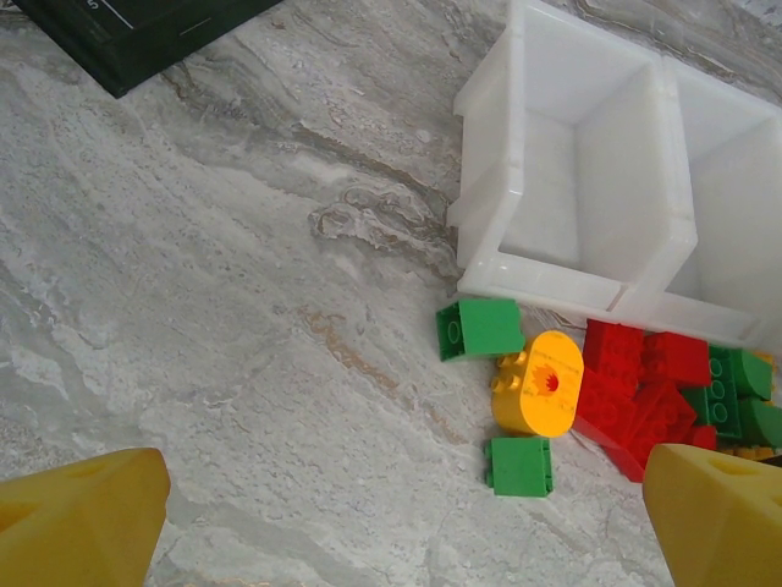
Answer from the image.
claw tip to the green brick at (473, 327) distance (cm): 18.3
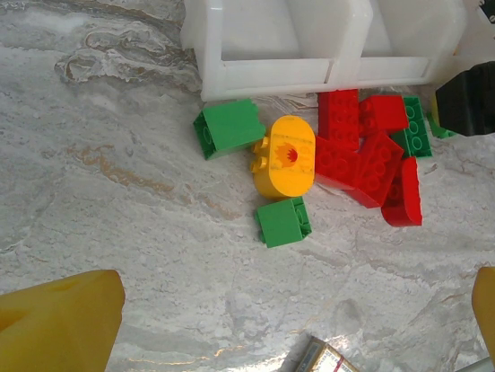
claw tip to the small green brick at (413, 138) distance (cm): 27.4
